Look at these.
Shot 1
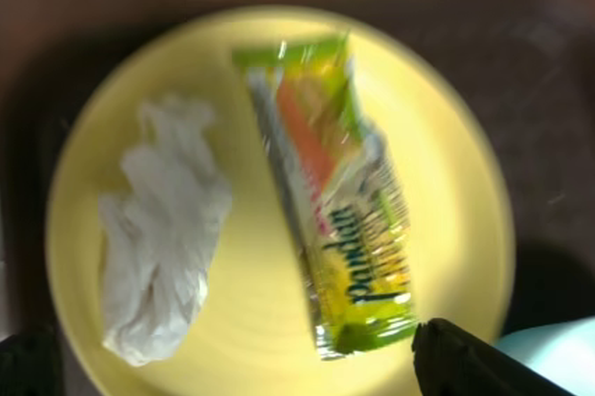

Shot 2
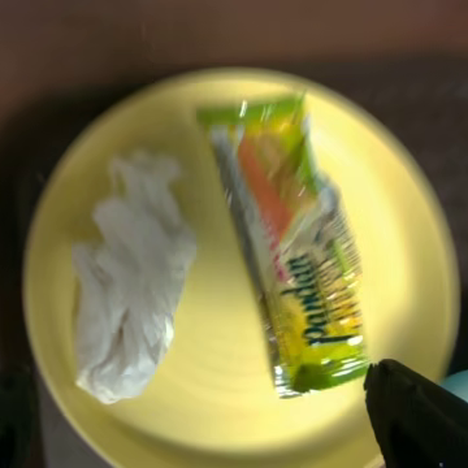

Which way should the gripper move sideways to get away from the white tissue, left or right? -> Right.
